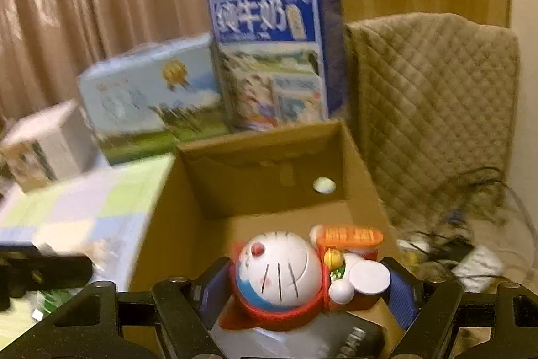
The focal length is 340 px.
In the image, is the Doraemon figurine up or down from the cardboard box at 278,40?
Answer: down
Would a robot that picked up the Doraemon figurine and carried it to the cardboard box at 278,40 need to move it farther from the camera or closer to the camera?
Answer: farther
Fingers open to 61 millimeters. Is the Doraemon figurine narrow enough for them?
Answer: yes
